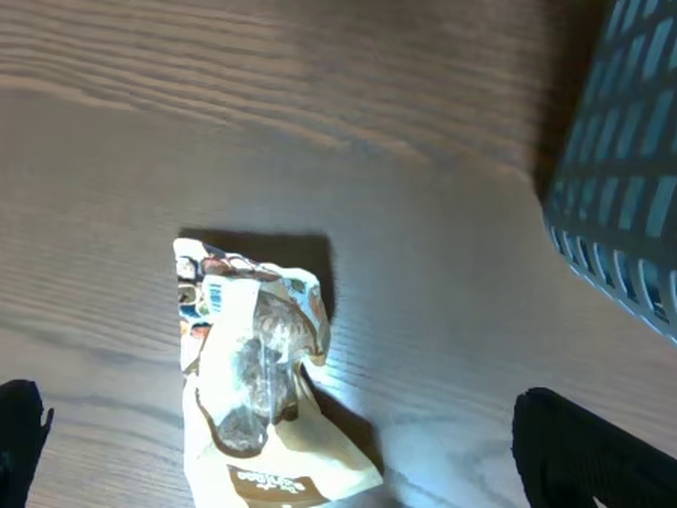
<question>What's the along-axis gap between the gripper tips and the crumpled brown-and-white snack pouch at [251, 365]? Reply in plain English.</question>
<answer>Along the tool axis, the crumpled brown-and-white snack pouch at [251, 365] sits beyond the tool tip by 0.201 meters.</answer>
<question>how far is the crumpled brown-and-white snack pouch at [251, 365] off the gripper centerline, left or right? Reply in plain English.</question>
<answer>Lining my fingers up with the crumpled brown-and-white snack pouch at [251, 365] takes a sideways move of 0.019 meters left.</answer>
